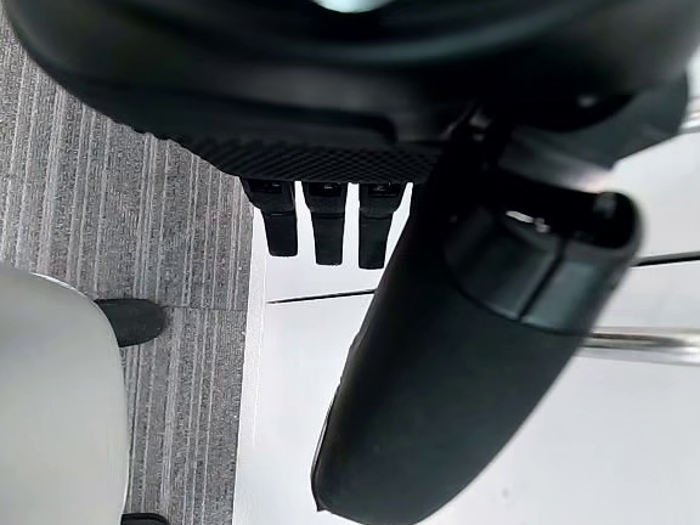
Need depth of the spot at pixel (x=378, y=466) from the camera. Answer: 62 mm
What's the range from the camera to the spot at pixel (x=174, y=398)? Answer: 551 mm
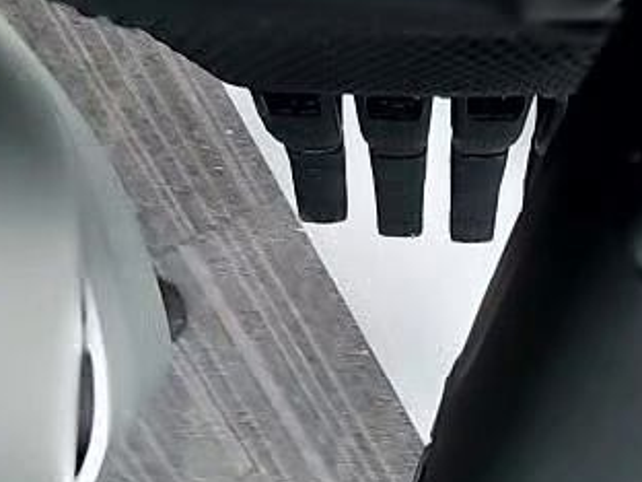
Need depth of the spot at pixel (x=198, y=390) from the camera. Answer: 584 mm
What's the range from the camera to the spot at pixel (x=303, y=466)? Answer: 592 mm
